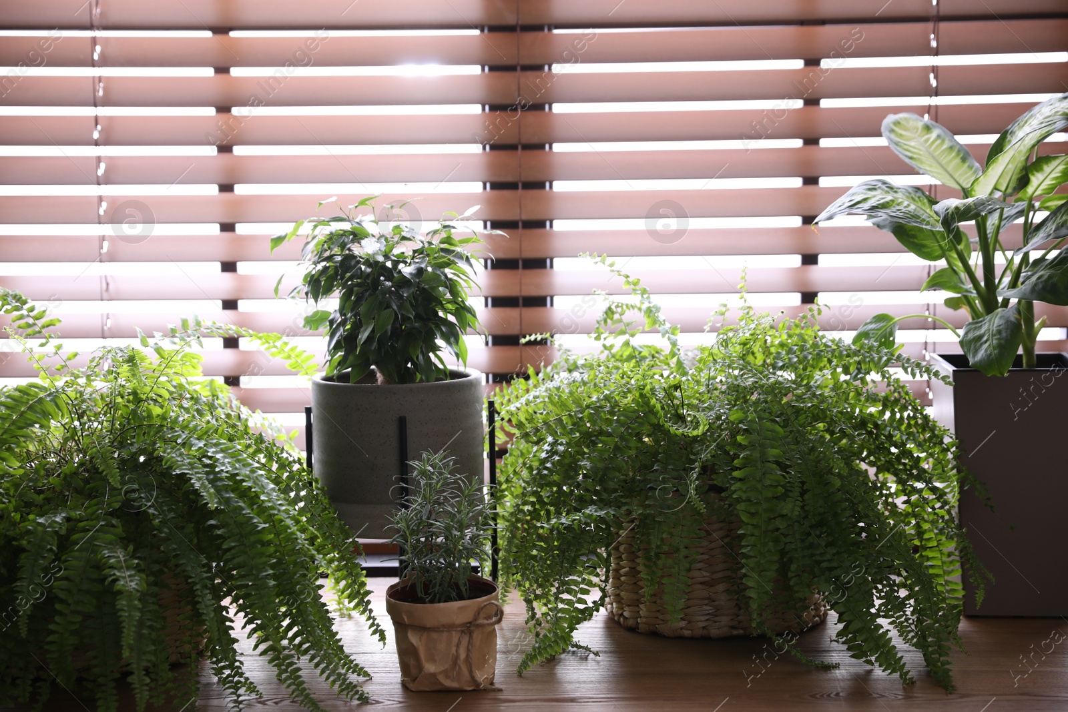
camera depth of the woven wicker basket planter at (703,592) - 120.9 centimetres
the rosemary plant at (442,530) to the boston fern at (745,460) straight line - 29.8 centimetres
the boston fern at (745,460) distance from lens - 110.6 centimetres
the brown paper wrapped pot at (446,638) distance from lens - 112.2 centimetres
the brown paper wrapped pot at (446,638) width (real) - 11.2 centimetres
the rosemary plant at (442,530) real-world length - 14.7 centimetres
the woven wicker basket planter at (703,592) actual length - 22.8 centimetres
